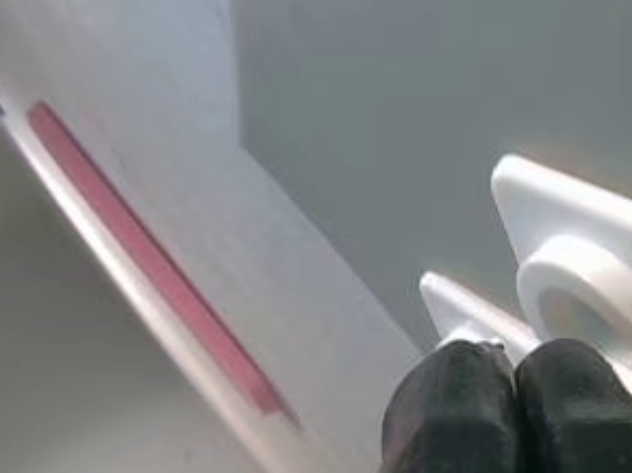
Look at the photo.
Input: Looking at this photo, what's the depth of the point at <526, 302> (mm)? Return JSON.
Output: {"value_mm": 125}
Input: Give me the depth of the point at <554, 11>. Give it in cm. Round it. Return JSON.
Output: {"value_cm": 9}
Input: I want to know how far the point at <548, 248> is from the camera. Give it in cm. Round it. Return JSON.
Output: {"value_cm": 11}
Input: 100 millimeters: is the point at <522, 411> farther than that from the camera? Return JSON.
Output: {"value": false}
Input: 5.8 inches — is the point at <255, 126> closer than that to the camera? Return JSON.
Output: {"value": false}
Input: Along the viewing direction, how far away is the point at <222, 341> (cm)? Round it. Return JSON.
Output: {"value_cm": 67}
